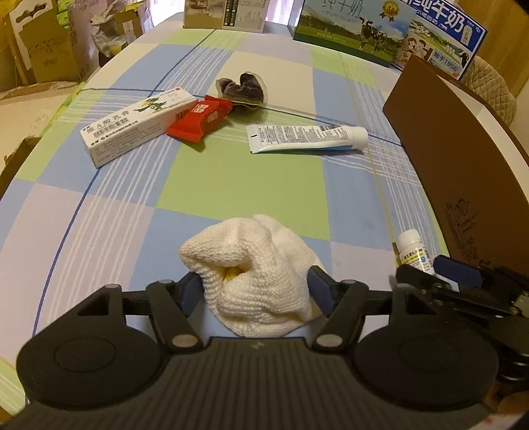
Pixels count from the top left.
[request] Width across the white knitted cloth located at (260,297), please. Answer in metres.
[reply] Something like 0.071 metres.
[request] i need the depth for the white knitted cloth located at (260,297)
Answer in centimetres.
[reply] It's about 12.3 centimetres away.
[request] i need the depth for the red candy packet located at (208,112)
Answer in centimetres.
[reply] About 22.4 centimetres from the camera.
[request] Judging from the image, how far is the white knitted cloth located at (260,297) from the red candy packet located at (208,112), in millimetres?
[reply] roughly 181 millimetres
